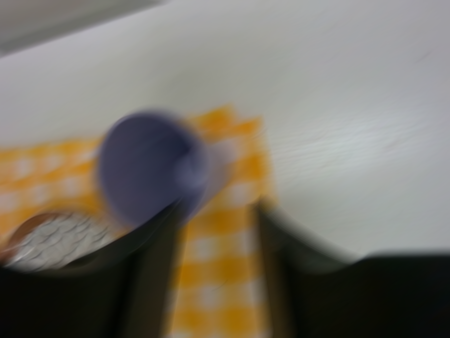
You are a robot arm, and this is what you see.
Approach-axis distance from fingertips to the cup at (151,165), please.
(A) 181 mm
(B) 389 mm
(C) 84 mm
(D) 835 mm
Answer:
C
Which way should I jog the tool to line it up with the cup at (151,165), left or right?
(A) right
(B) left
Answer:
B
